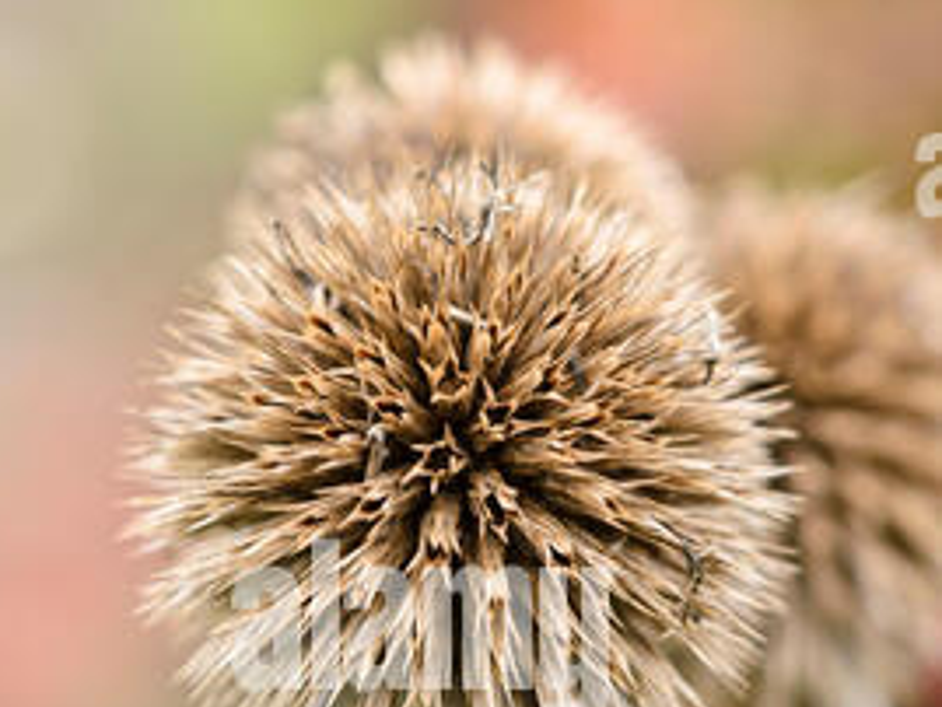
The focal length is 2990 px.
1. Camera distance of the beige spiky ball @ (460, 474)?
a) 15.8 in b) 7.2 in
b)
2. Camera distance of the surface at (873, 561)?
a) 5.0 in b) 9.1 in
b)
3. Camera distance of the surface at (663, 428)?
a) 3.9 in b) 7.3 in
b)
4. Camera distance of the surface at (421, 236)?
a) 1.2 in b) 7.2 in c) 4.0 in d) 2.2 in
b)
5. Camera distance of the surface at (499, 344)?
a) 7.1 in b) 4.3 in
a)
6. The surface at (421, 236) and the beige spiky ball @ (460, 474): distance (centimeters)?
1.5 cm.
